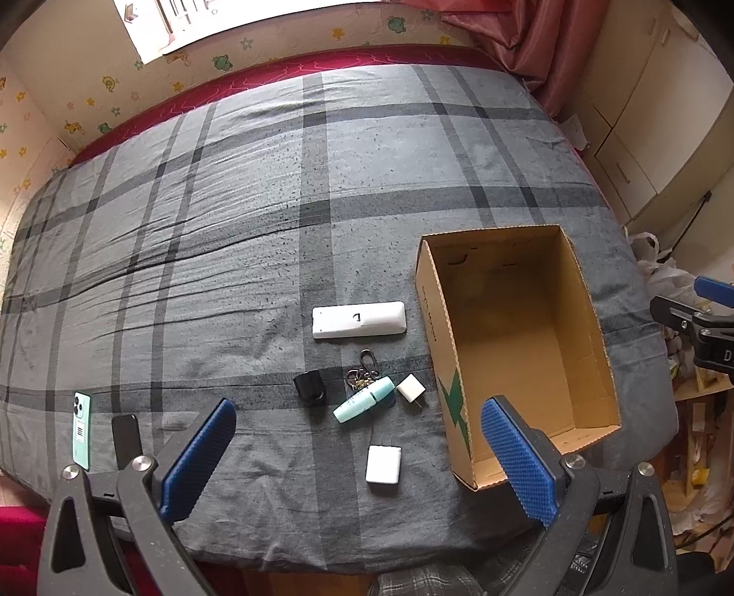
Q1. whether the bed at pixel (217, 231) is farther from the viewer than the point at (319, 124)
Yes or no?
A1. No

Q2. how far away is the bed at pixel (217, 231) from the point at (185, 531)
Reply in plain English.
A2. I'd say 55cm.

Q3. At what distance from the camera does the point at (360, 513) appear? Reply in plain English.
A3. Roughly 32cm from the viewpoint.

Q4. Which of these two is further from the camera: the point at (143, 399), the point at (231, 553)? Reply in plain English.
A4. The point at (143, 399) is the more distant one.

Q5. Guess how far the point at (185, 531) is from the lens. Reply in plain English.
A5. I'd say 29cm.

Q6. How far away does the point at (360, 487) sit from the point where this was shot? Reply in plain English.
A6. Around 34cm.

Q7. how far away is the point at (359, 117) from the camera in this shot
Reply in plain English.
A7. Around 61cm.

